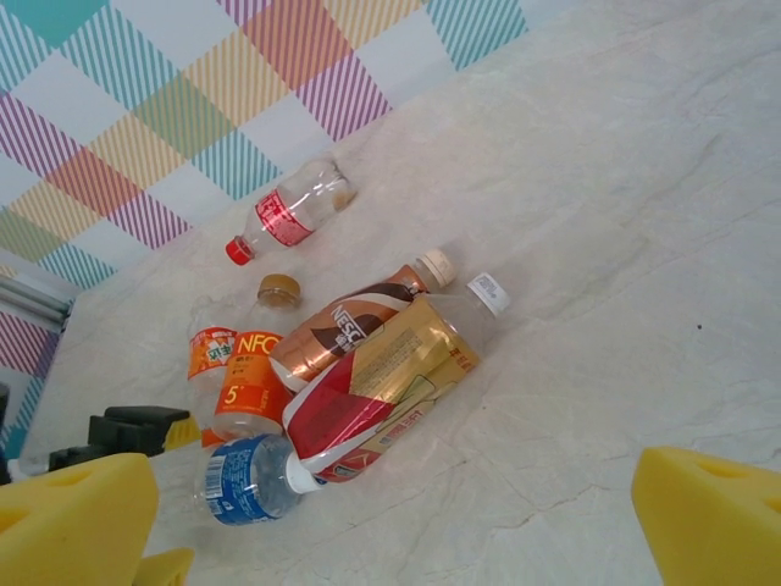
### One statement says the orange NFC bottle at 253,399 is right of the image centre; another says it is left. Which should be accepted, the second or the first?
the second

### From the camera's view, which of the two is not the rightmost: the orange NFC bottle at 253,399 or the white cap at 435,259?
the orange NFC bottle

